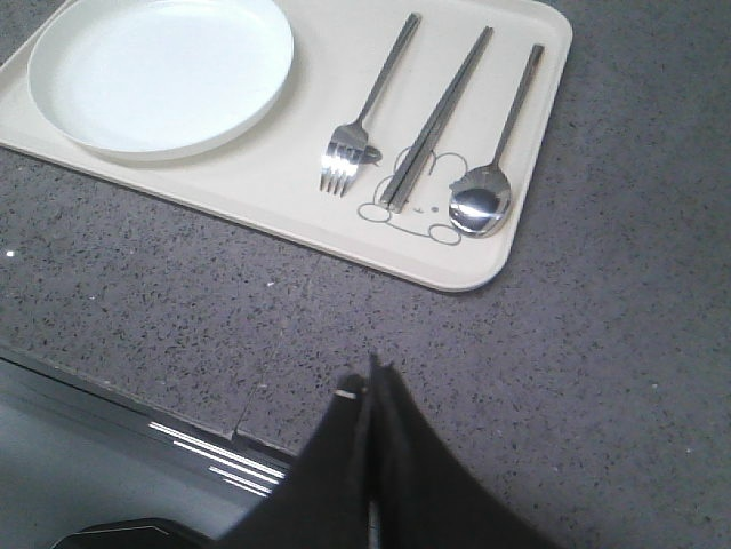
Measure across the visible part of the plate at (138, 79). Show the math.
Actual size ≈ 17.6 cm
Opposite edges: (29, 80), (284, 80)
Size in the image = 284 - 29 = 255 px
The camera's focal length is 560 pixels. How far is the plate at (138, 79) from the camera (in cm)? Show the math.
Depth = focal length * actual size / size in the image = 560 * 17.6 / 255 = 38.7 cm
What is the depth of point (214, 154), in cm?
37.8
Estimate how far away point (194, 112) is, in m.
0.393
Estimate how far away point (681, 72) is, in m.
0.419
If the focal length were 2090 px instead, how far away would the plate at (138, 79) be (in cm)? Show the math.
Depth = focal length * actual size / size in the image = 2090 * 17.6 / 255 = 144.3 cm
